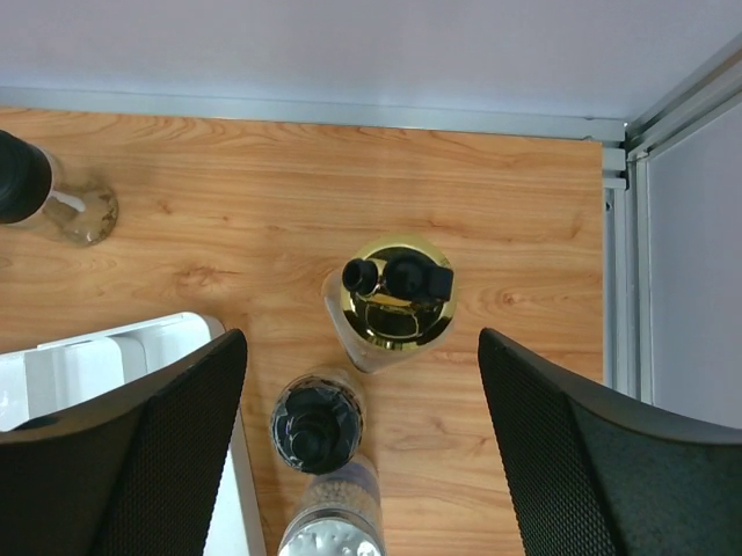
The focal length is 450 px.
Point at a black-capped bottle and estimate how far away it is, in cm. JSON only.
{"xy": [23, 180], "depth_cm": 30.0}
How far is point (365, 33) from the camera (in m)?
0.331
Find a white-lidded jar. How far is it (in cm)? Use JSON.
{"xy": [333, 527], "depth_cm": 23.1}
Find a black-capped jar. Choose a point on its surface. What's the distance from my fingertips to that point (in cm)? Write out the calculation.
Where the fingertips would meet: at (362, 337), depth: about 14.9 cm
Black-capped jar: at (315, 423), depth: about 25.1 cm
Forward = object depth - fingertip depth = 25.1 - 14.9 = 10.2 cm
Right of the fingertips: about -2.7 cm
Down from the fingertips: about 6.2 cm
Total distance = sqrt(forward^2 + right^2 + down^2) = sqrt(10.2^2 + (-2.7)^2 + 6.2^2) = 12.2 cm
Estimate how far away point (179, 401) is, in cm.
9.3
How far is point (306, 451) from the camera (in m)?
0.242
